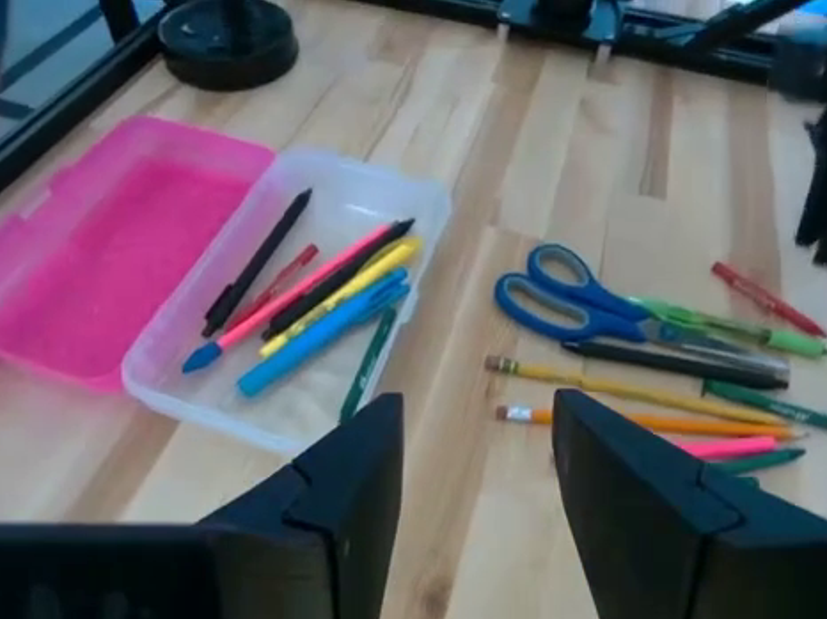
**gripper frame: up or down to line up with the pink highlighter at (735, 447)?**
To aim directly at the pink highlighter at (735, 447), the end effector must shift, in its own frame, down.

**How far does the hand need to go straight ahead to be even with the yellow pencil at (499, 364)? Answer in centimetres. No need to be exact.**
24 centimetres.

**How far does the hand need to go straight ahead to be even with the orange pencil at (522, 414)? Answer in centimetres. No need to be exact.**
21 centimetres.

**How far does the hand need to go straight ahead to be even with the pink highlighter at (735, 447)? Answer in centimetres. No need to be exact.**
19 centimetres.

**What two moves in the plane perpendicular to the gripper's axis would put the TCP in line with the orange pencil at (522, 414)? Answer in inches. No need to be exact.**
To center the orange pencil at (522, 414) on the tool axis, the gripper moves 2 inches to the right and 5 inches down.

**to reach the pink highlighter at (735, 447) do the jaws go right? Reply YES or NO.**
YES

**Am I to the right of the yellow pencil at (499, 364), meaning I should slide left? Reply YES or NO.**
NO

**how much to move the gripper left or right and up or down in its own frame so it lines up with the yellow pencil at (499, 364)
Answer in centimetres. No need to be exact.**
The alignment correction needed for the yellow pencil at (499, 364) in the gripper's frame is 3 centimetres to the right and 10 centimetres down.

